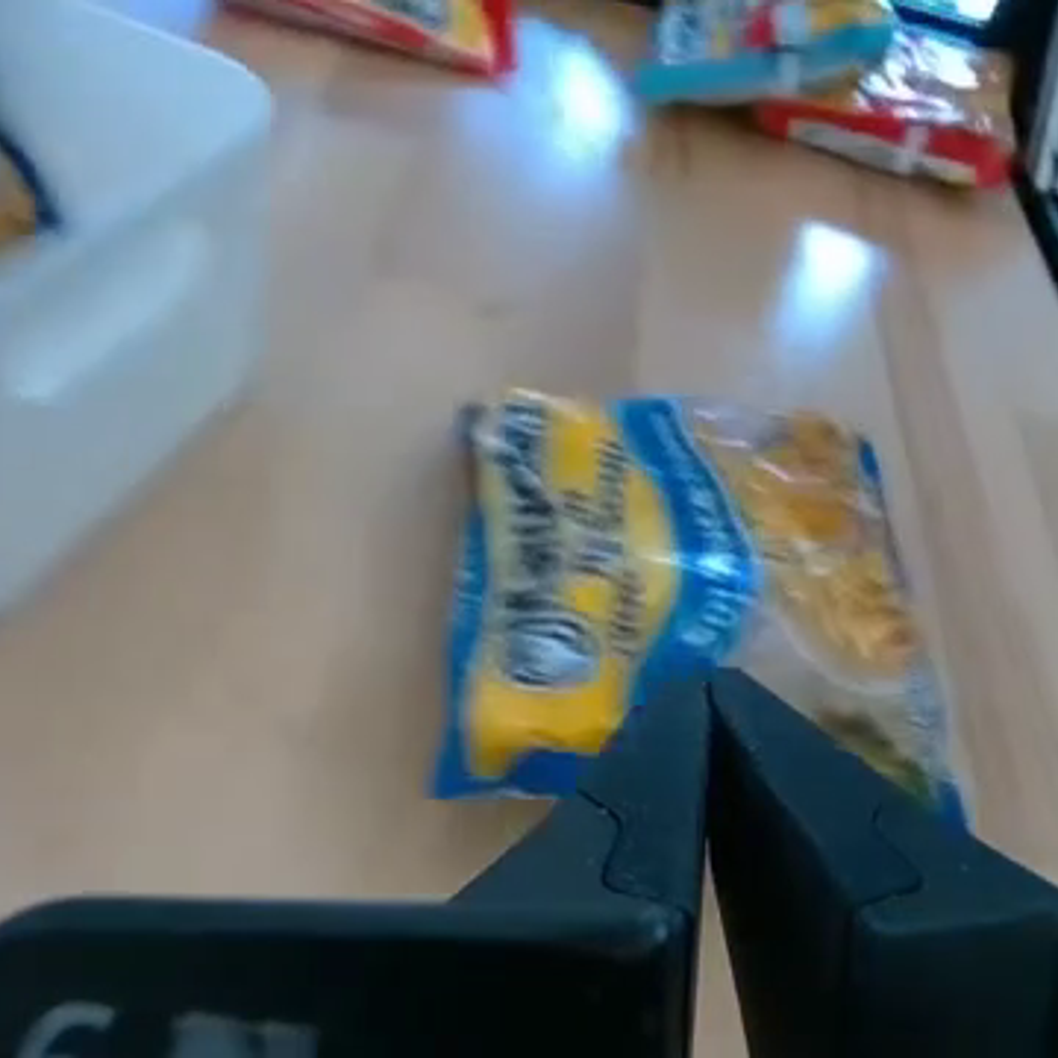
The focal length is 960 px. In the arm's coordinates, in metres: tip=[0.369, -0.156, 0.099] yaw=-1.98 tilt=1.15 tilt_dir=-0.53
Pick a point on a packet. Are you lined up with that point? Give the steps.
Packet: at (659, 589)
Going straight down, the gripper lands at: (519, 1014)
Offset right in the picture ≈ 0.019 m
Offset up in the picture ≈ 0.080 m
Picture right, in the arm's axes = (cos(yaw), sin(yaw)) = (cos(-1.98), sin(-1.98)) = (-0.398, -0.917)
Picture up, in the arm's axes = (-sin(yaw), cos(yaw)) = (0.917, -0.398)
Move = offset right × picture right + offset up × picture up = 0.019 × (-0.398, -0.917) + 0.080 × (0.917, -0.398) = (0.066, -0.049) m
New position = tip + move = (0.369, -0.156) + (0.066, -0.049) = (0.435, -0.205) m
Distance to move = √(0.066² + (-0.049)²) = 0.082 m
Lined up (within 0.02 m)? 0.082 ≥ 0.02, so no
